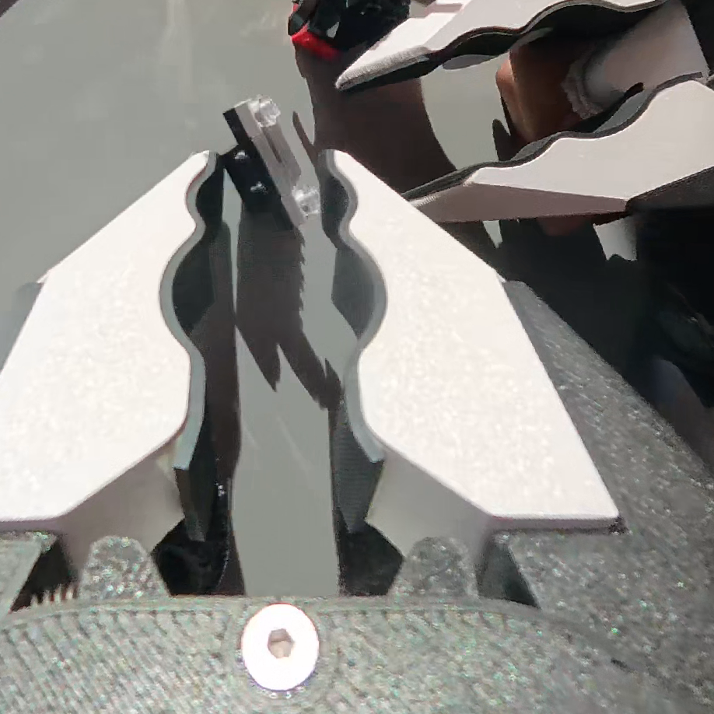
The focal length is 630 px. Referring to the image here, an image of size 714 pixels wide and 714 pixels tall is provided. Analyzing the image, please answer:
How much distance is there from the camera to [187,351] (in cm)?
8.2

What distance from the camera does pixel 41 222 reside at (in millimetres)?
117

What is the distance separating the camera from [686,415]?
0.34 meters

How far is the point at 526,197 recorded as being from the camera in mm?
168

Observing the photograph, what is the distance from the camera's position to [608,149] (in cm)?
16.9

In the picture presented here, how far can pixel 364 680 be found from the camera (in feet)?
0.18
